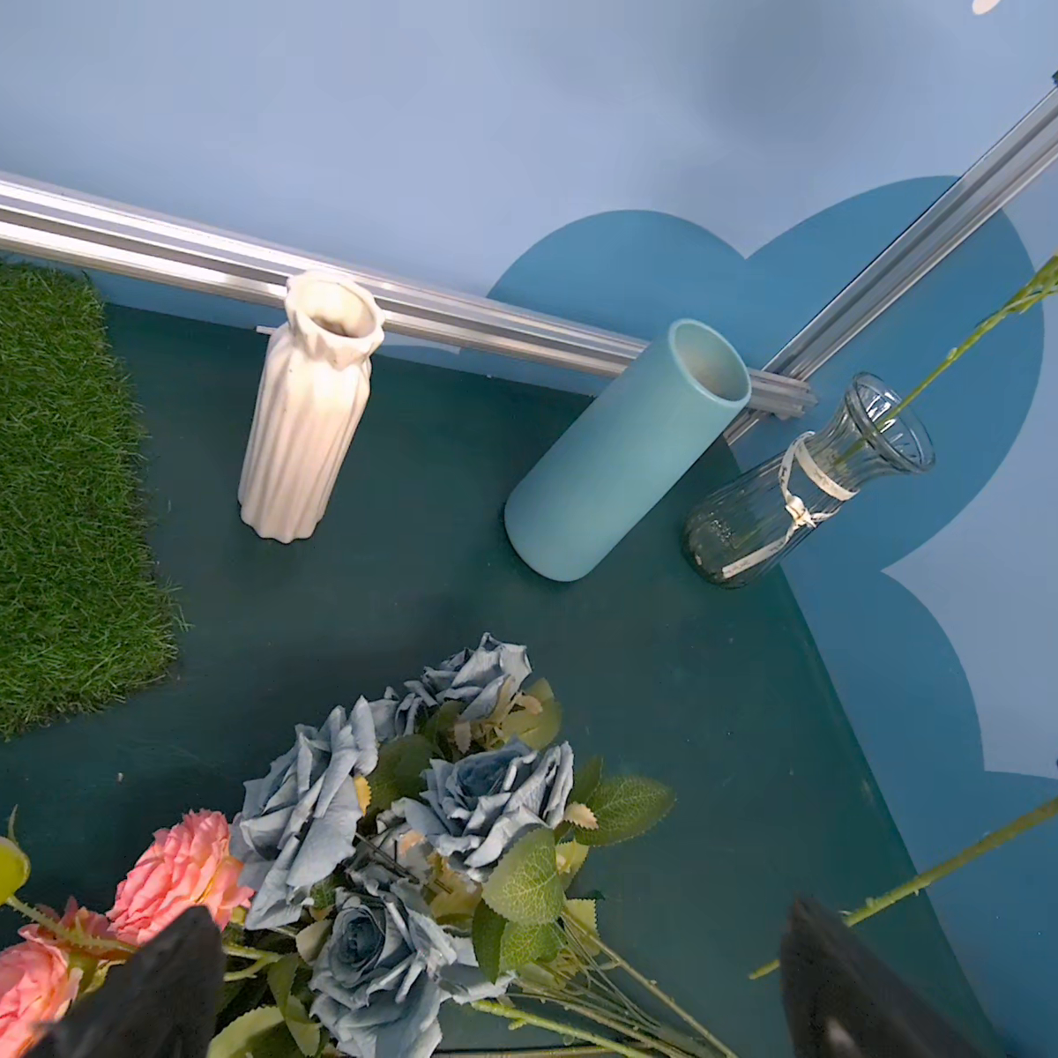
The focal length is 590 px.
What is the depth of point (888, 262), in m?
0.609
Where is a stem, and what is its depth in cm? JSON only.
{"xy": [520, 1019], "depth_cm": 35.4}
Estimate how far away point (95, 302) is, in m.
0.413
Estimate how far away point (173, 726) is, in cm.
34.1
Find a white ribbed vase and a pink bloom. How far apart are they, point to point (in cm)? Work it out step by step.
White ribbed vase: pixel (314, 387), depth ≈ 30.4 cm
Pink bloom: pixel (185, 872), depth ≈ 26.6 cm
Difference in the image plane ≈ 21.9 cm
Depth difference = 30.4 − 26.6 = 3.8 cm
Distance = √(difference in the image plane² + depth difference²) = √(21.9² + 3.8²) = 22.2 cm
